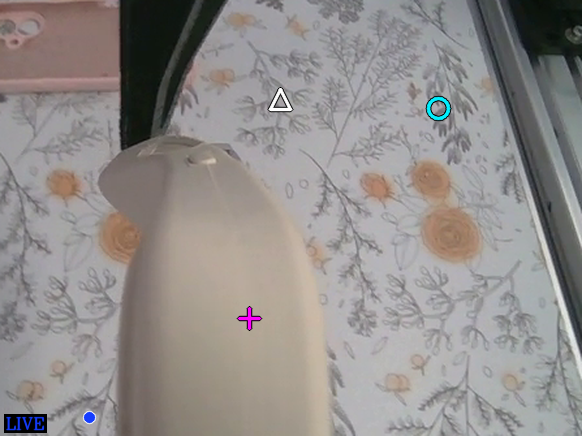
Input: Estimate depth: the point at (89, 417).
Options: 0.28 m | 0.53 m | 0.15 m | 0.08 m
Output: 0.28 m
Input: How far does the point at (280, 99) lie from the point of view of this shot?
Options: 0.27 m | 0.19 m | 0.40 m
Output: 0.40 m
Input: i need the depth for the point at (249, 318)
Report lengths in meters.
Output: 0.06 m
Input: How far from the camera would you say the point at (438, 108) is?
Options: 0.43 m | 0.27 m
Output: 0.43 m
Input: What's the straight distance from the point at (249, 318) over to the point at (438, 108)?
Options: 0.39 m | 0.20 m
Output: 0.39 m
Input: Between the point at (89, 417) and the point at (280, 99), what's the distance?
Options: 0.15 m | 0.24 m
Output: 0.24 m
